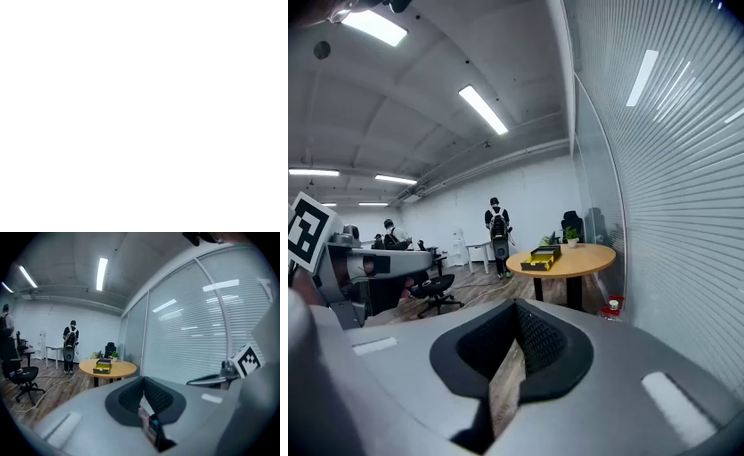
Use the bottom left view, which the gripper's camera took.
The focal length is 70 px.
- How far away from the viewer does pixel column 125, row 367 sit?
- 1.05 m
- Judge whether pixel column 145, row 325 lies more than 0.54 m away from the camera.
- yes
- farther from camera: pixel column 141, row 340 or pixel column 124, row 349?
- pixel column 124, row 349
- Which one is farther, camera-wise: pixel column 140, row 314 or pixel column 124, row 313?
- pixel column 124, row 313
- If you stretched a string from pixel column 145, row 325 straight to pixel column 125, row 367, how long would it be?
- 0.83 m
